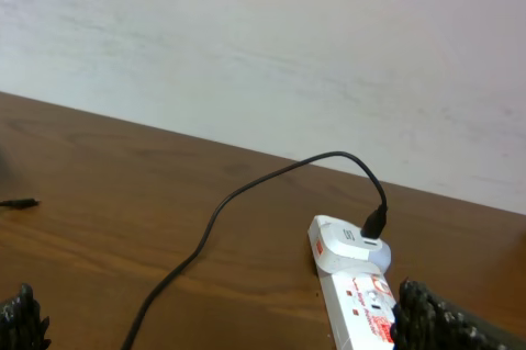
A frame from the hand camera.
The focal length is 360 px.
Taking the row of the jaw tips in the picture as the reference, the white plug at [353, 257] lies above it.
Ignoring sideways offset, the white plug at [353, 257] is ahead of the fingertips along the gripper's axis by 0.21 m.
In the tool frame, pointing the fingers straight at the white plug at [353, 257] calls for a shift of 0.13 m right and 0.12 m down.
